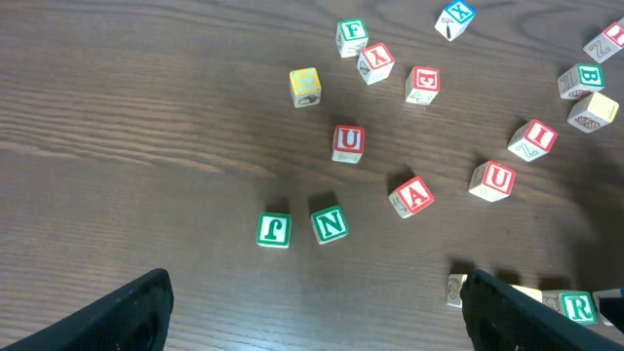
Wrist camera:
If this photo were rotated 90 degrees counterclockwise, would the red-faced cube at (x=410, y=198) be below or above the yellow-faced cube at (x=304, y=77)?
above
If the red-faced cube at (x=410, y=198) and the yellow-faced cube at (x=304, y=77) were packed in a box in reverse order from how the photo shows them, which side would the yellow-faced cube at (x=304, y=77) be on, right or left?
right
